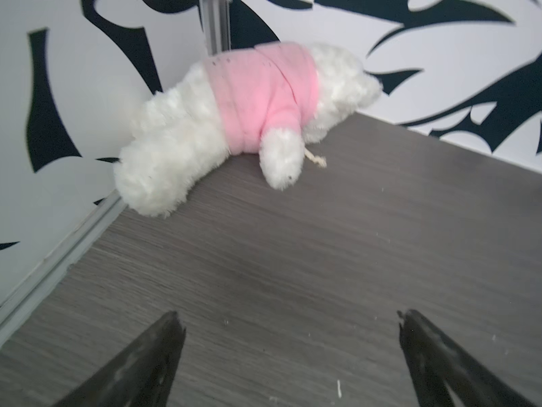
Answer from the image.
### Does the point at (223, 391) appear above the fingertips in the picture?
no

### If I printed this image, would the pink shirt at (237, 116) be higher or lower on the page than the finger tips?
higher

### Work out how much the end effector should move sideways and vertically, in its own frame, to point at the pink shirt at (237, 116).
2 in left; 2 in up

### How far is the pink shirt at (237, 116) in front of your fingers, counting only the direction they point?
7 in

